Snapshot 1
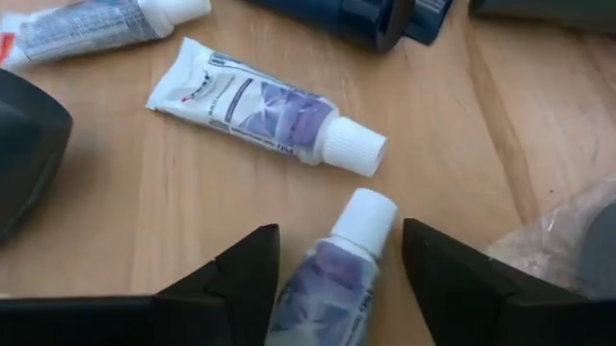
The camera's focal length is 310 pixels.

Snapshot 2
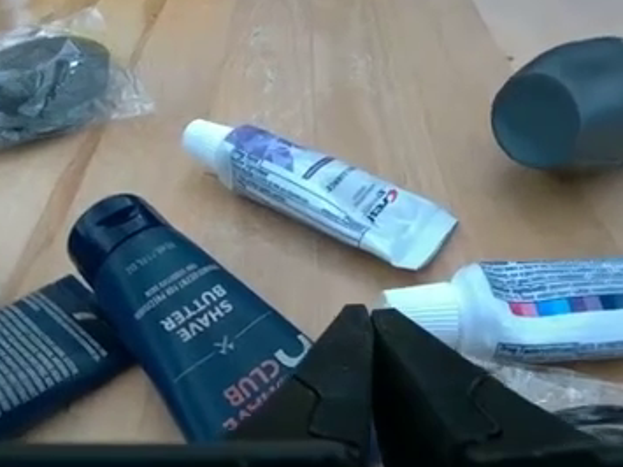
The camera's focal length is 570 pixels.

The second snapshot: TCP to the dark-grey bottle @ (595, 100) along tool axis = 3.3 inches
